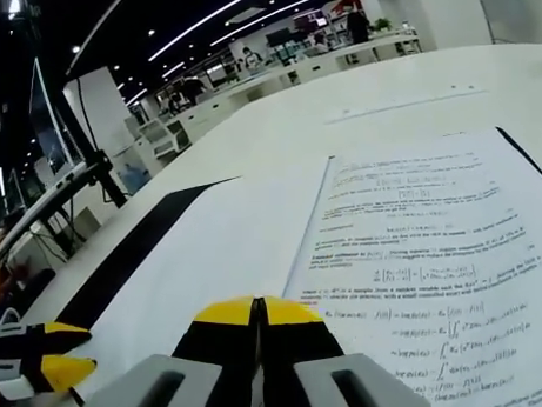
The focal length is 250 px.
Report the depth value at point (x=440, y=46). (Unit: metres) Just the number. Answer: 1.64
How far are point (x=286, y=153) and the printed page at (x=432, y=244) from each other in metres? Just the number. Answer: 0.25
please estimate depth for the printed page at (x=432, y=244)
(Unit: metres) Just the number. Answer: 0.11
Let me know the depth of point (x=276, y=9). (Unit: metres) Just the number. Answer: 4.94
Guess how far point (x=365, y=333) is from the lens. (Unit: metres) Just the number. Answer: 0.09
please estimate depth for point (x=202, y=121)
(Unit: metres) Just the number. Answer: 2.58
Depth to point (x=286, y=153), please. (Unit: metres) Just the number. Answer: 0.34
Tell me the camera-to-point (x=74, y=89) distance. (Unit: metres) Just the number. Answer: 3.19
